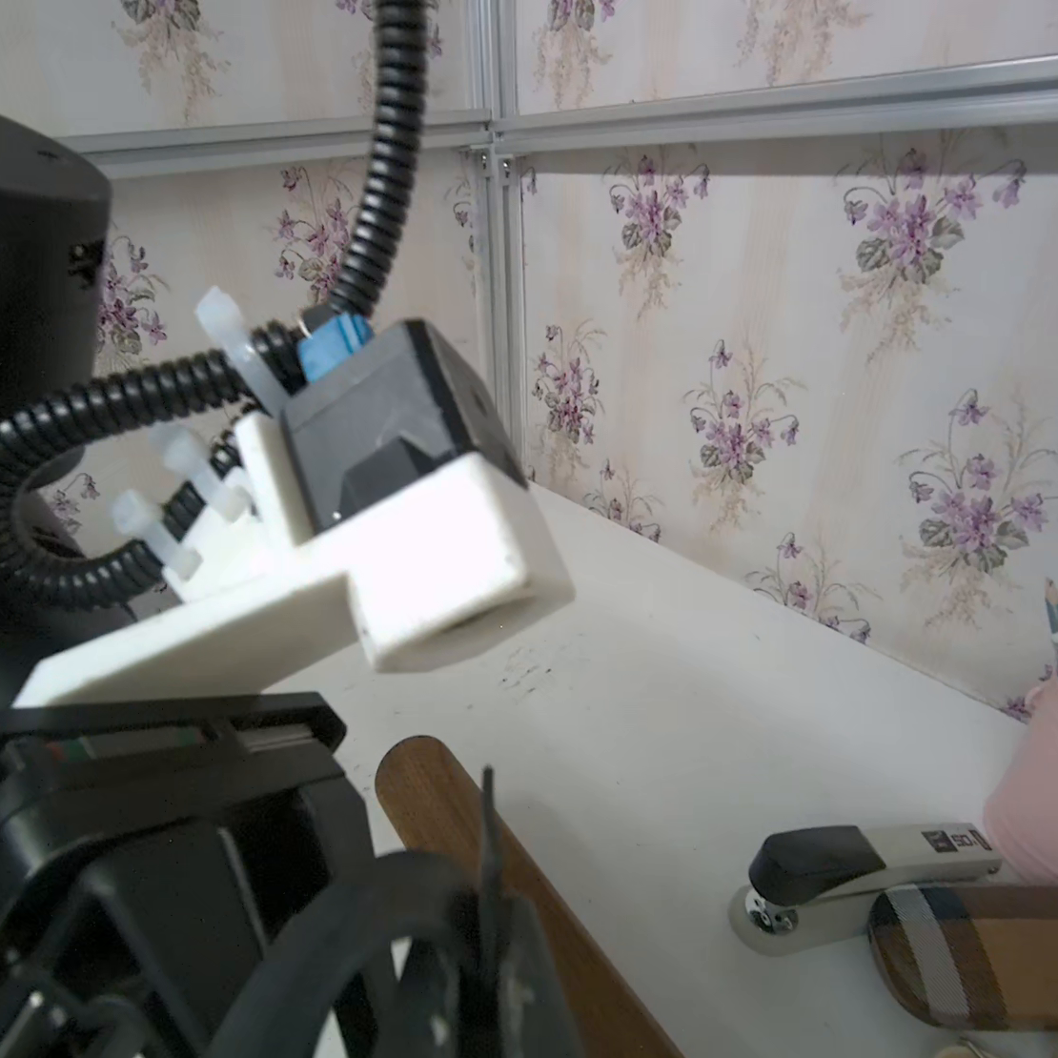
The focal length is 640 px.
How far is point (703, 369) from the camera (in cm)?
64.2
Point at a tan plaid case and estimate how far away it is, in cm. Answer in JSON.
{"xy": [988, 955], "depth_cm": 32.0}
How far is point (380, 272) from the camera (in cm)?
11.6
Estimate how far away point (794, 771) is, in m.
0.461
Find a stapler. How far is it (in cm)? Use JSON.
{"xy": [823, 871], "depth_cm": 33.7}
